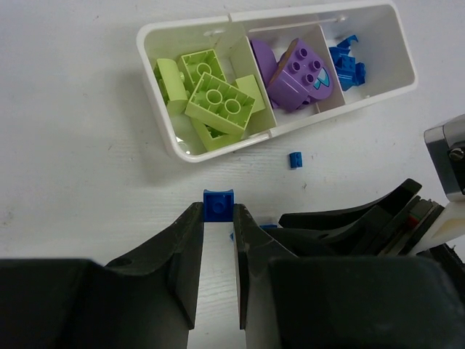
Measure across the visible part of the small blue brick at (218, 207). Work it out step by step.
Actual span ≈ 1.5 cm
Edges: (218, 192), (218, 222)
Apparent span = 222 − 192 = 30 px
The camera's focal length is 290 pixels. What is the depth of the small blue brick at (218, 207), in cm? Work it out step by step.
Distance = focal length × actual span ÷ apparent span = 290 × 1.5 ÷ 30 = 14.5 cm
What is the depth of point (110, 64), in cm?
23.4
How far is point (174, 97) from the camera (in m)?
0.204
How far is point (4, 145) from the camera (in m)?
0.201
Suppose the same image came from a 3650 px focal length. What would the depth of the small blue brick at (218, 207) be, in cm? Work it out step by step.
Distance = focal length × actual span ÷ apparent span = 3650 × 1.5 ÷ 30 = 182.5 cm
